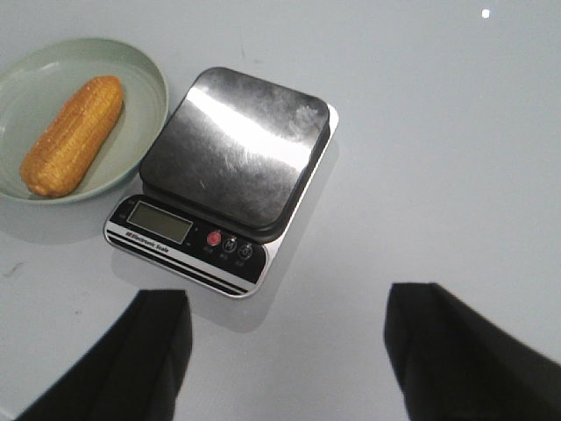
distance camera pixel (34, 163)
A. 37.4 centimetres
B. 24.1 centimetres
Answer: A. 37.4 centimetres
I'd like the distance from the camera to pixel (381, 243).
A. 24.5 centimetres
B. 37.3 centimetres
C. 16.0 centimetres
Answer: B. 37.3 centimetres
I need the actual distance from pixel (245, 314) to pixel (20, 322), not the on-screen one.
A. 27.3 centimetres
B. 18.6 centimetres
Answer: B. 18.6 centimetres
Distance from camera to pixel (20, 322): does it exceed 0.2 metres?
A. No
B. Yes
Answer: B. Yes
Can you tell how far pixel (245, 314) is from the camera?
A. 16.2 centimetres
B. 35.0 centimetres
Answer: B. 35.0 centimetres
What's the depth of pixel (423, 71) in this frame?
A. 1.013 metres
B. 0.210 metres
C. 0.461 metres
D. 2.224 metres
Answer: C. 0.461 metres
